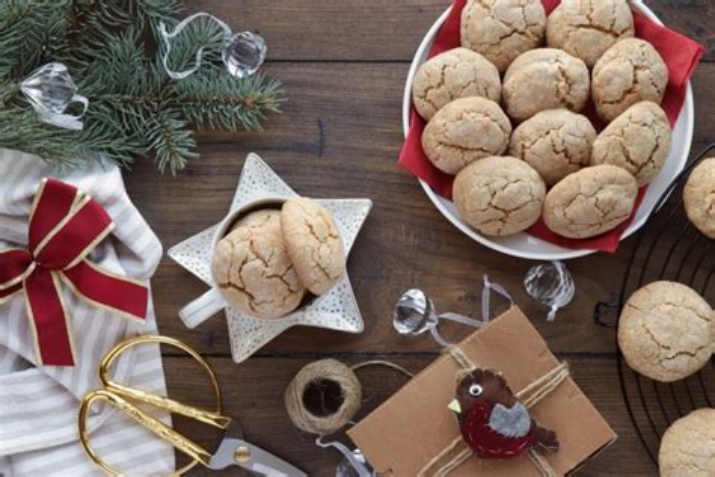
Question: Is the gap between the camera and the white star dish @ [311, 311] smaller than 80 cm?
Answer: No

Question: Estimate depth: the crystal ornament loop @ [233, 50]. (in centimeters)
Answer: 104.0

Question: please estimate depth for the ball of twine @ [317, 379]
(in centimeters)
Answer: 101.7

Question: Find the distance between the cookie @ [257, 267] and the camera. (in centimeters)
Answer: 97.9

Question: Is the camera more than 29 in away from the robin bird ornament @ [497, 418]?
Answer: Yes

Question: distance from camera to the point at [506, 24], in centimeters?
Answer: 100.7

